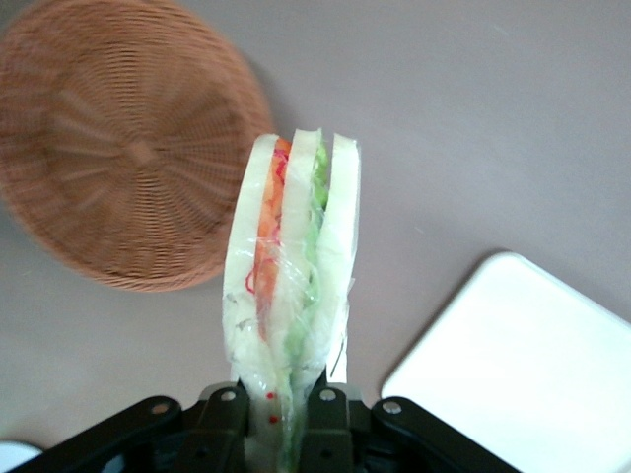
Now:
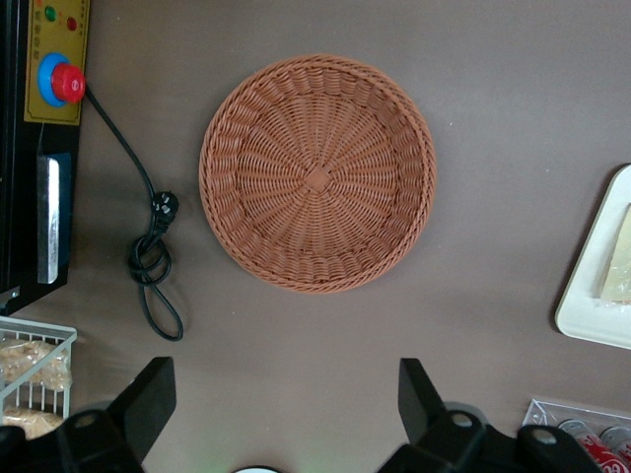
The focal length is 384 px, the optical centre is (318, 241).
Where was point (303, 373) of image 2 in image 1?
[92, 364]
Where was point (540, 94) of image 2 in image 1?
[433, 140]
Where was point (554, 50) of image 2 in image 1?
[462, 94]
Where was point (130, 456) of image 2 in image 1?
on the gripper
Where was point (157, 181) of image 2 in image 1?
out of view
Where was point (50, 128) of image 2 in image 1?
out of view
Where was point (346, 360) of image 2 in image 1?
[144, 363]
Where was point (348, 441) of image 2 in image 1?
hidden
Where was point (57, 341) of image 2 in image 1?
out of view
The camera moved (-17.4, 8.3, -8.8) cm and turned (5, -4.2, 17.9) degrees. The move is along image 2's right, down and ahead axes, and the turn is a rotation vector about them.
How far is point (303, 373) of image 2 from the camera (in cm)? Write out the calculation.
Same point in image 1: (92, 364)
Lens distortion: small
Corrected for the turn = (92, 364) rotated by (-5, 4.2, -17.9) degrees = (173, 457)
Parallax in x = 173 − 303 = -130 px
Pixels from centre = 173 − 318 = -145 px
Depth = (focal length × move right − pixels from centre × move ahead) ÷ parallax = (384 × (-17.4) − (-145) × (-8.8)) ÷ (-130) = (-6681.6 − 1276) ÷ (-130) = -7957.6 ÷ (-130) = 61.2 cm
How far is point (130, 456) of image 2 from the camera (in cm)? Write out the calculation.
Same point in image 1: it moves with the camera, so can't triangulate
Estimated depth ≈ 8.6 cm
